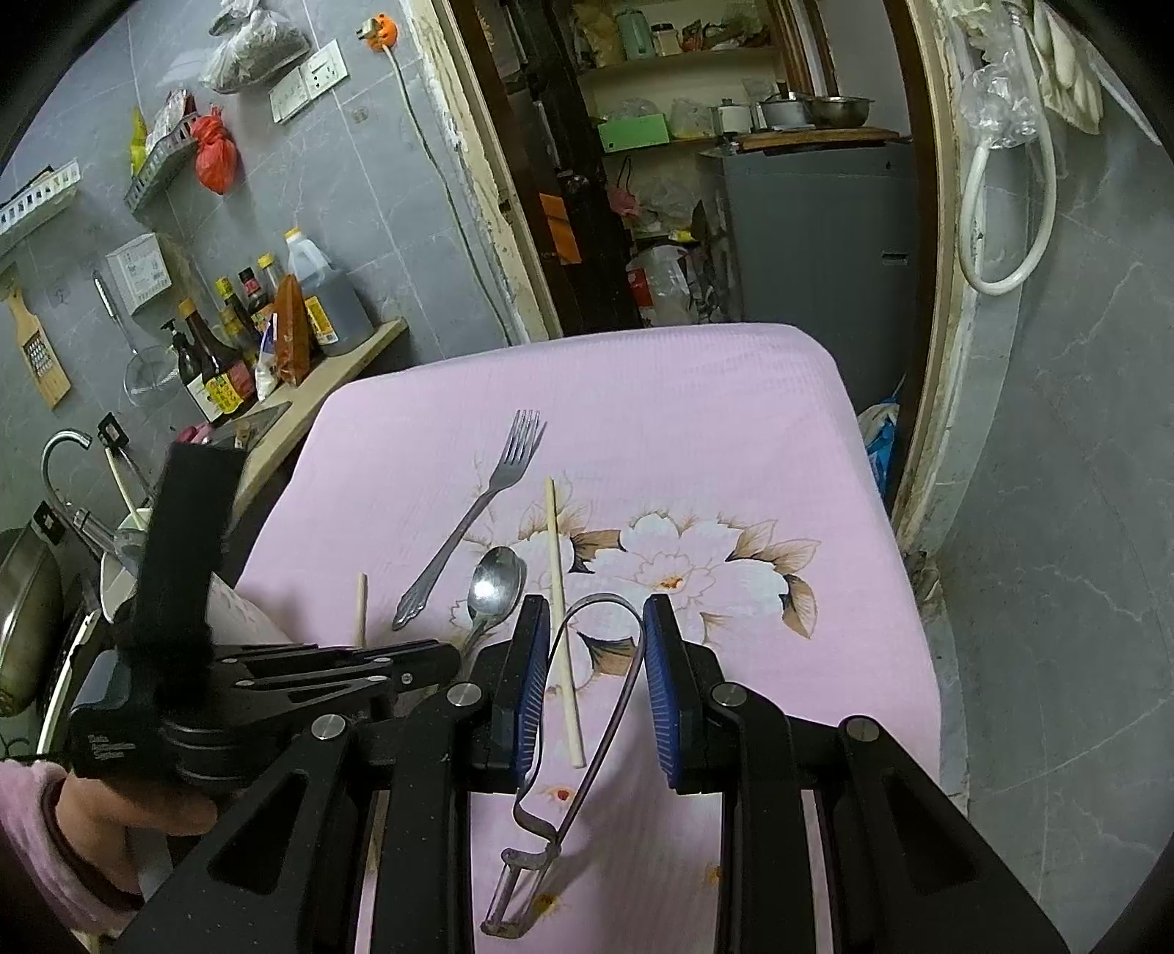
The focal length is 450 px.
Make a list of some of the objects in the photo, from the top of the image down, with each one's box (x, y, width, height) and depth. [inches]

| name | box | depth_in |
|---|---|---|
| green box | [597, 114, 73, 39] | 49.3 |
| large plastic jug | [285, 227, 89, 129] | 25.1 |
| silver fork | [392, 410, 153, 220] | 13.4 |
| wooden chopstick | [545, 477, 41, 291] | 7.9 |
| metal spoon | [462, 547, 64, 113] | 9.8 |

